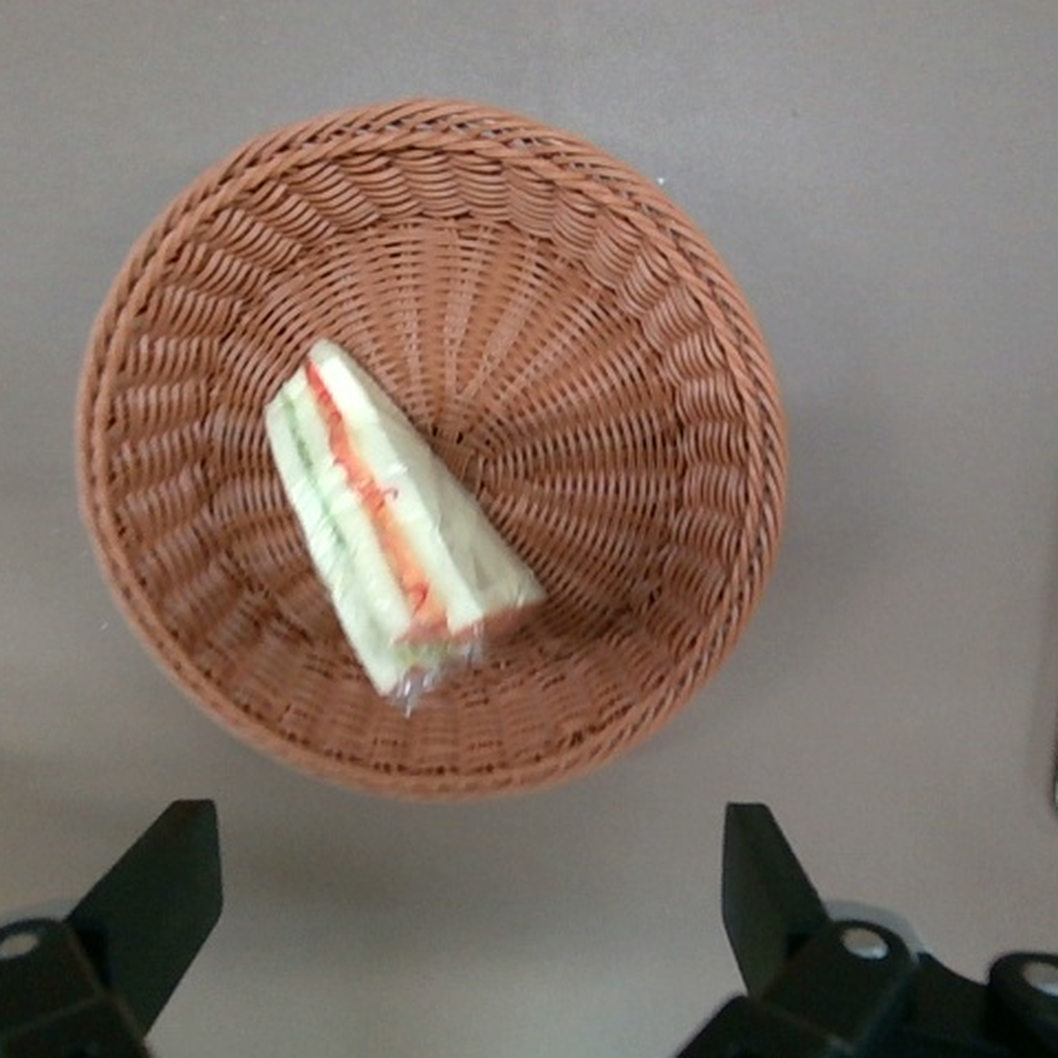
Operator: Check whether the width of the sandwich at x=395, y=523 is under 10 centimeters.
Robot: Yep.
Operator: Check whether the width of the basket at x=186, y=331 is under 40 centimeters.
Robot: Yep.
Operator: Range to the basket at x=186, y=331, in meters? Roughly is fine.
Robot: That's 0.36 meters.
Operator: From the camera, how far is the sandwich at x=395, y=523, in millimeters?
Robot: I'd estimate 311 millimeters.
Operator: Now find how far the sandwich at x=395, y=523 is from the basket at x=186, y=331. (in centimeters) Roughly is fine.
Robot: 14 centimeters
